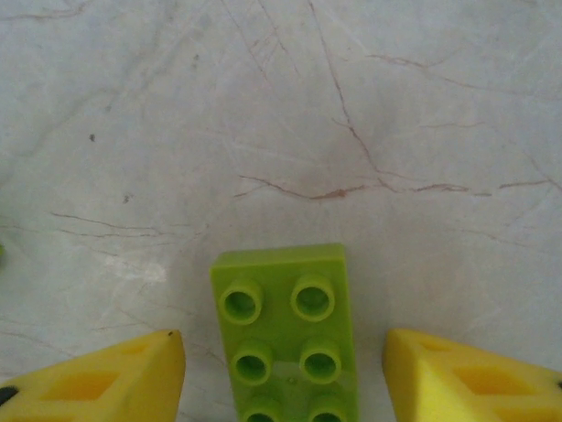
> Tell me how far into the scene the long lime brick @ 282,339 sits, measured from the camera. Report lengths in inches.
3
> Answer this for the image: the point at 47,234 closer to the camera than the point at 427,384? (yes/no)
no
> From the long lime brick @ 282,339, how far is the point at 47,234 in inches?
3
